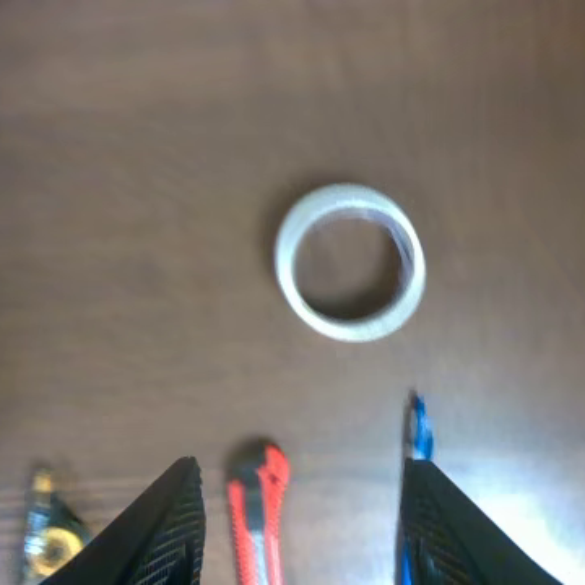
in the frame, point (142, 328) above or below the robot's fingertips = Above.
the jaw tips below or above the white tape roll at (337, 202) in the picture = Below.
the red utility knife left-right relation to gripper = Left.
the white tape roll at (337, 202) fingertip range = 26.4 cm.
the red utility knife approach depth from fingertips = 17.9 cm.
